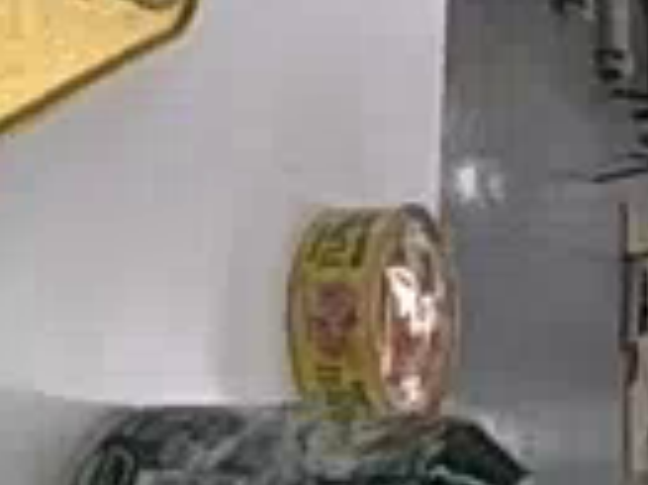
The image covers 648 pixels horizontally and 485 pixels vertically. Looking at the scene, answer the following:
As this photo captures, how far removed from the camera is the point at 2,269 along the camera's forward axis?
23.6cm

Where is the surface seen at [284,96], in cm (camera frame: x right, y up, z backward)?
(-1.3, 4.8, -35.0)

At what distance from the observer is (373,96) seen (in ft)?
1.353

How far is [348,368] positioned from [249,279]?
0.145ft

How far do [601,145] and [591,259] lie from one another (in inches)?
20.03

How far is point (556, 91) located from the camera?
3760 millimetres

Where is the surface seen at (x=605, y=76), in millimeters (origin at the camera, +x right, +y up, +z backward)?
(1147, 675, -4248)

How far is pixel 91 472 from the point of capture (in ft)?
0.829

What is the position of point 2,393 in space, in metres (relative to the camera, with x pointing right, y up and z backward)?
(-0.068, -0.032, -0.237)

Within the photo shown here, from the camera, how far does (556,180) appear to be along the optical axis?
12.133 feet

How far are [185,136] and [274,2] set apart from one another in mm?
71

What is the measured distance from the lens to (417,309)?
37.0cm

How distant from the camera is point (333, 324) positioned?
342 millimetres

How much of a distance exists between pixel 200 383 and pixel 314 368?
54 millimetres

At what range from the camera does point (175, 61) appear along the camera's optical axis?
0.295 meters

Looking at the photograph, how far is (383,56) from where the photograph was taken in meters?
0.423
